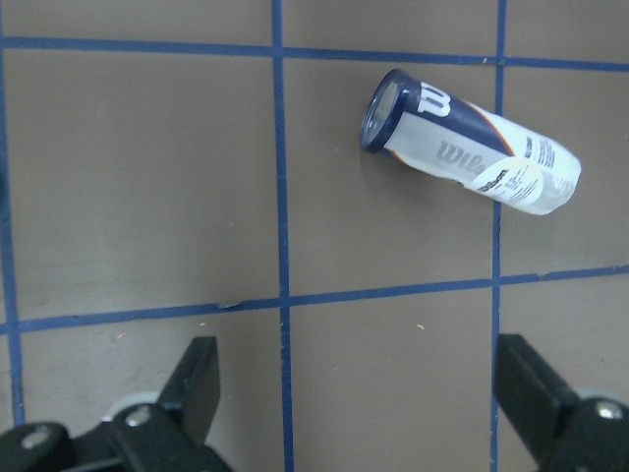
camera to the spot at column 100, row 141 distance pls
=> ~16.0 in
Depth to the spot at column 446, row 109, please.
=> ~15.9 in
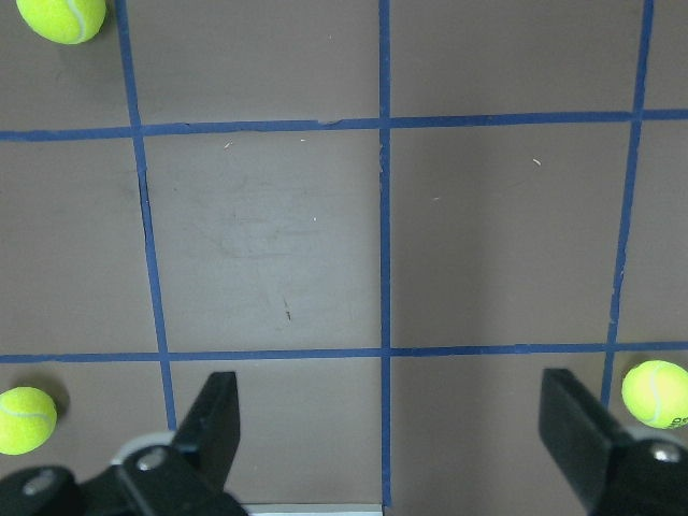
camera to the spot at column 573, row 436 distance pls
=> ~4.8 in
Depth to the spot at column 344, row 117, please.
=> ~18.9 in
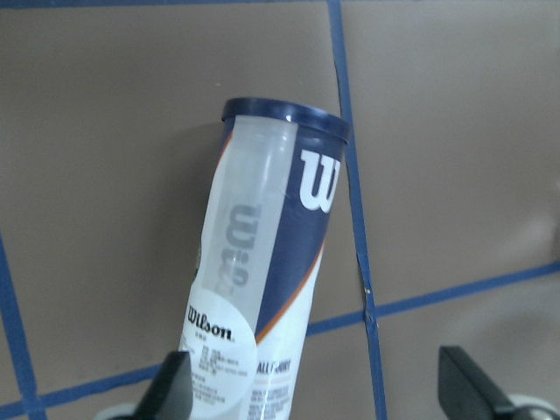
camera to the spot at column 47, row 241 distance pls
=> ~9.7 in
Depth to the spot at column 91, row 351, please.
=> ~10.2 in
